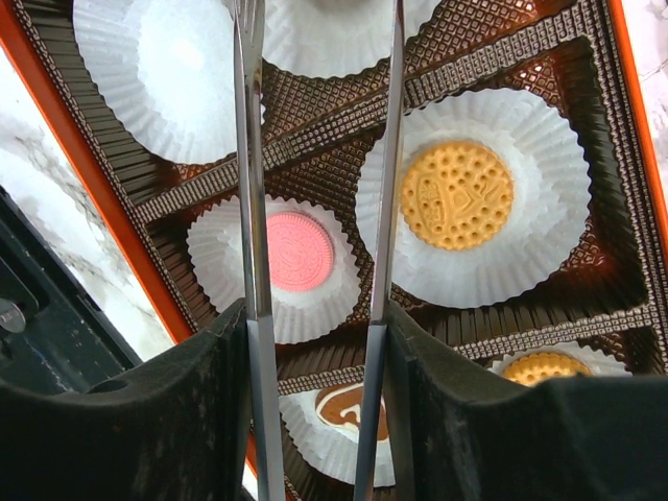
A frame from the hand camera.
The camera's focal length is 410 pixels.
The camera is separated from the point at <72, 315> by 30 cm.
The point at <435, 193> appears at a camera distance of 18 cm.
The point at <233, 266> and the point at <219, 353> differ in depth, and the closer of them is the point at <219, 353>.
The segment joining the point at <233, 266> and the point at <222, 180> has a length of 7 cm.
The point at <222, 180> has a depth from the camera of 17 cm.
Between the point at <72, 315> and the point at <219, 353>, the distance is 26 cm.
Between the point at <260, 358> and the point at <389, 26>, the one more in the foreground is the point at <260, 358>.
